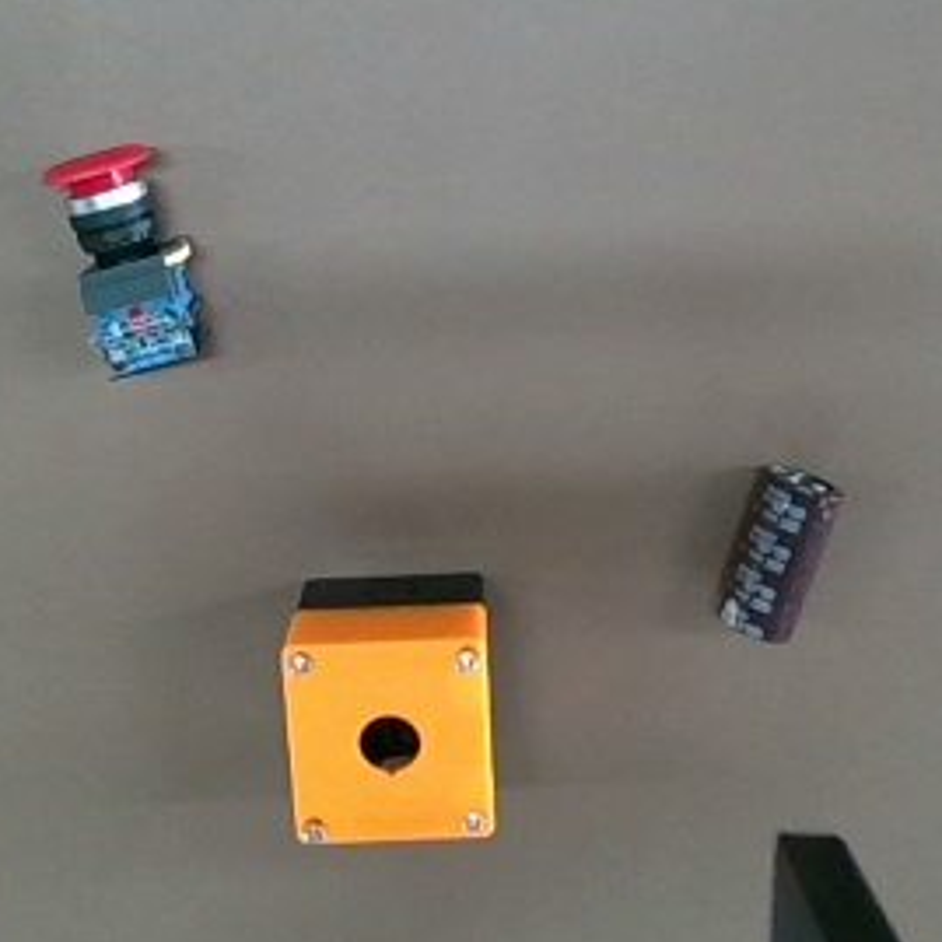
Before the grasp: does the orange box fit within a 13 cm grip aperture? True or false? true
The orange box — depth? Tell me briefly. The camera is 47.7 cm from the orange box.
